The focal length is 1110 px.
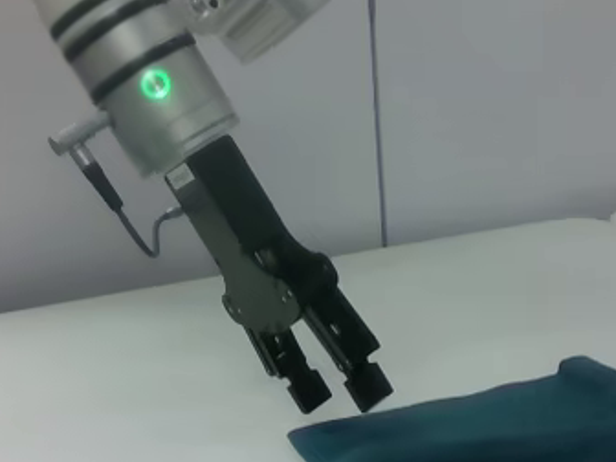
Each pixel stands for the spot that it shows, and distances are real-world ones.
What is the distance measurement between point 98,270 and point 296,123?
0.194m

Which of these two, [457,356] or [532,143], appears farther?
[532,143]

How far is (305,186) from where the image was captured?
89.6 centimetres

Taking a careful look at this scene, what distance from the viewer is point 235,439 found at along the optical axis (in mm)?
609

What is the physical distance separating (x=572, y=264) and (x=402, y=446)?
332mm

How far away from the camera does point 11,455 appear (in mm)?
610

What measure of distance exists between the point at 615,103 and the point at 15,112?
477mm

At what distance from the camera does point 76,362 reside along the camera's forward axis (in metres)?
0.730

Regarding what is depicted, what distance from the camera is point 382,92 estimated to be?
88.4 cm

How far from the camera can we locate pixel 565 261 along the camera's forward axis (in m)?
0.834

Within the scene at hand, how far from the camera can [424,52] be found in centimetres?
88.1

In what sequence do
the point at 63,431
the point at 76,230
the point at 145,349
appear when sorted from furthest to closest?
the point at 76,230, the point at 145,349, the point at 63,431

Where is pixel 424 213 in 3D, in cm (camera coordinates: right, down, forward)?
(9.6, -1.4, 92.7)

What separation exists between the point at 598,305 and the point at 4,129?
17.36 inches

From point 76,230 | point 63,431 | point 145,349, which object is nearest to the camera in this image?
point 63,431

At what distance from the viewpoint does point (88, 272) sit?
87.1 cm

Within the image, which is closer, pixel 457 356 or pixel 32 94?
pixel 457 356

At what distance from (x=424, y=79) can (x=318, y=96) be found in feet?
0.281

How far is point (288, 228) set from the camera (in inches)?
35.65

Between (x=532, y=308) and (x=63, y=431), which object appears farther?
(x=532, y=308)

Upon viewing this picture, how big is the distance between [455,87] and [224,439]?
401 millimetres

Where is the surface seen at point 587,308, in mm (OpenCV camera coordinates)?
(185, 52, 741)

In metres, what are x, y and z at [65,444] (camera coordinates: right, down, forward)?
(-0.137, 0.120, 0.618)
